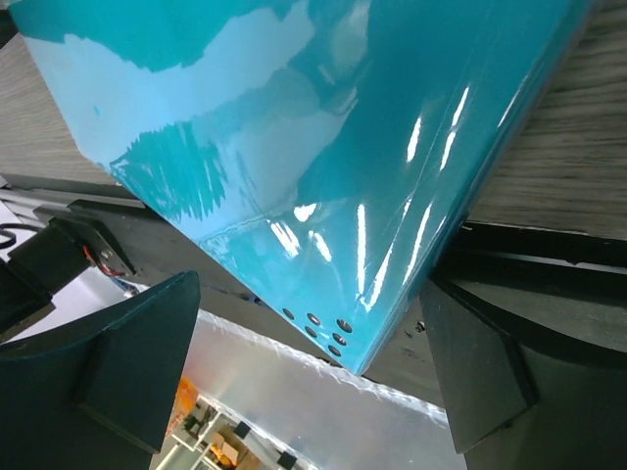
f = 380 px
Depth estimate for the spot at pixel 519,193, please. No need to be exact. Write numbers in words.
Four inches

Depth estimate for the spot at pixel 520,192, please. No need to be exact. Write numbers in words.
Four inches

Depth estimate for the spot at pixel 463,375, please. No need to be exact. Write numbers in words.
Four inches

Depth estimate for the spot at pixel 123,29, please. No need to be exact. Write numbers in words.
Five inches

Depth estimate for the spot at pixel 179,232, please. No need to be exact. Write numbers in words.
Ten inches

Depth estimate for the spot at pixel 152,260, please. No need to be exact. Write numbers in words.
Fourteen inches

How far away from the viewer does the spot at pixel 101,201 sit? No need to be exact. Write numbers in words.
Fourteen inches

